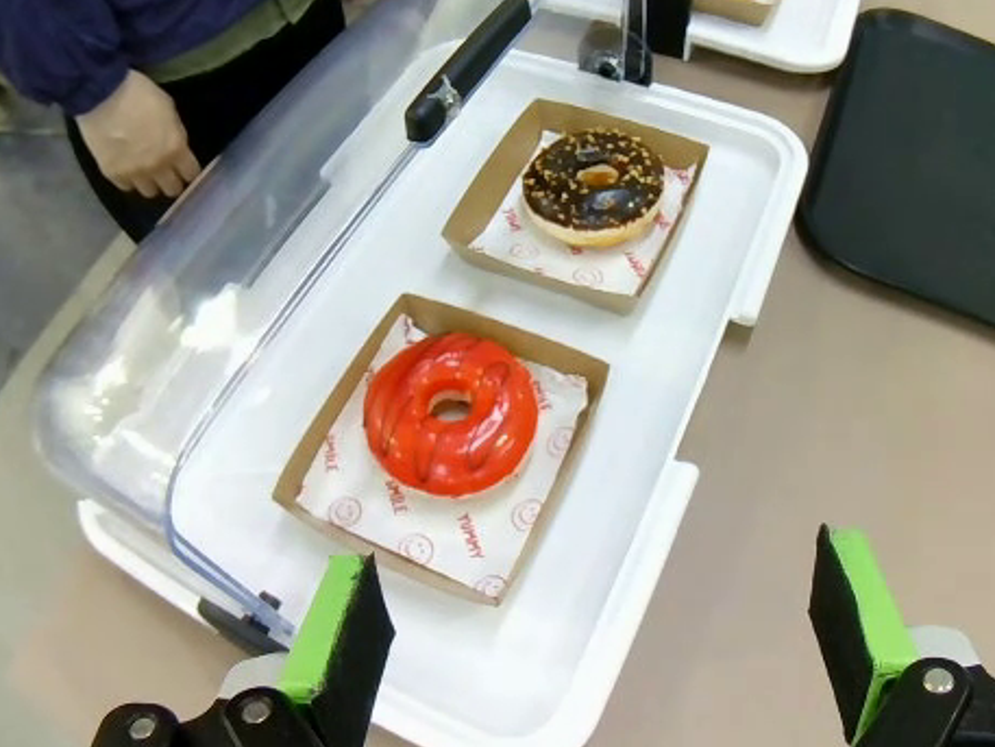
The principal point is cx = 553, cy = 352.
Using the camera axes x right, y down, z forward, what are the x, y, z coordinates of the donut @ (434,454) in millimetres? (-60, 51, 391)
